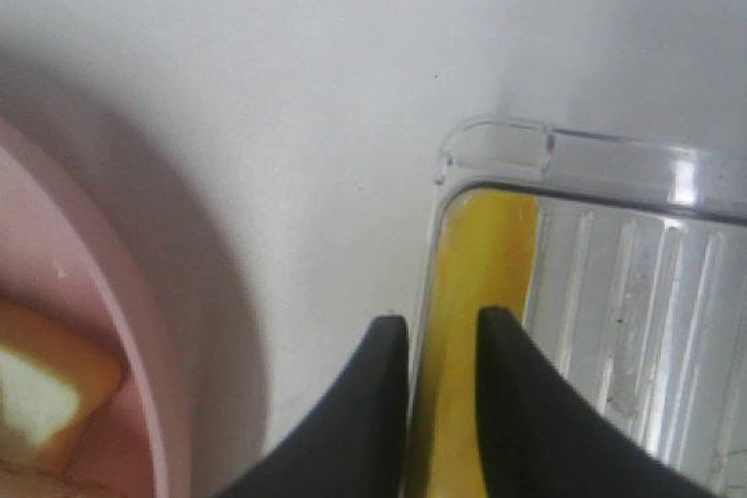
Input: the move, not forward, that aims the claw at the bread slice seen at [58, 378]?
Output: Left: 8.7cm; down: 2.7cm.
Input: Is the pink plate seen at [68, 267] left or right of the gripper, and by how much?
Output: Left: 9.3cm.
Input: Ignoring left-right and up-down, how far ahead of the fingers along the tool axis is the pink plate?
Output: Roughly 5.8cm.
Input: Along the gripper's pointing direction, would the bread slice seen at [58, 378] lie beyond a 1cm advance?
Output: Yes.
